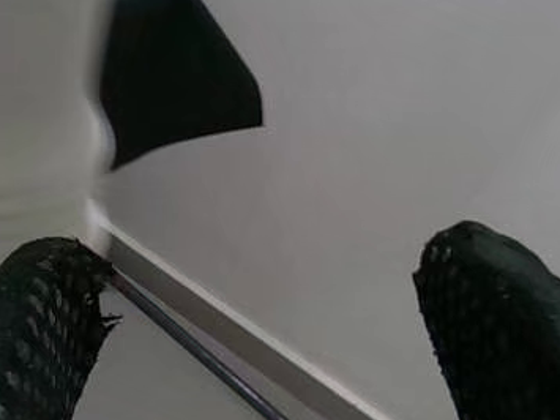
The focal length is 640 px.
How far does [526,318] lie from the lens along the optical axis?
0.246 feet

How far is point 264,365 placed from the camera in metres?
1.003

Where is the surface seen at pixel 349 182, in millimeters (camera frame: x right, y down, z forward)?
(84, -33, 820)

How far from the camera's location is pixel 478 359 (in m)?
0.083

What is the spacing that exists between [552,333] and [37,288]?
59 millimetres

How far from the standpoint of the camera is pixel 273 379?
100.8 cm

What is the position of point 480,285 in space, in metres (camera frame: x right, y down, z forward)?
(0.025, 0.010, 0.084)

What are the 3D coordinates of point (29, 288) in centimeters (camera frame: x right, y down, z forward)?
(-3.1, 1.0, 7.4)

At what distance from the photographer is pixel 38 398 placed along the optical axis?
0.067 meters

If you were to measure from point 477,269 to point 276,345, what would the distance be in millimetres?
916

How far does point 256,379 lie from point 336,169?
1.284 feet

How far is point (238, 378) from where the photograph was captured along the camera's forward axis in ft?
3.355

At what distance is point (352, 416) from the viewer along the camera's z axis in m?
0.970

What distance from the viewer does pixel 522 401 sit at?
7.4 cm

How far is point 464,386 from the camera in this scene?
0.087m
